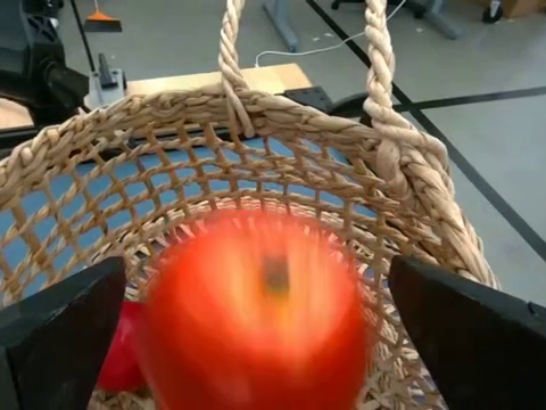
please estimate depth for the blurred red apple at (259, 313)
4.2 inches
For the tool to point directly at the blurred red apple at (259, 313), does it move up or down in the camera picture?
down
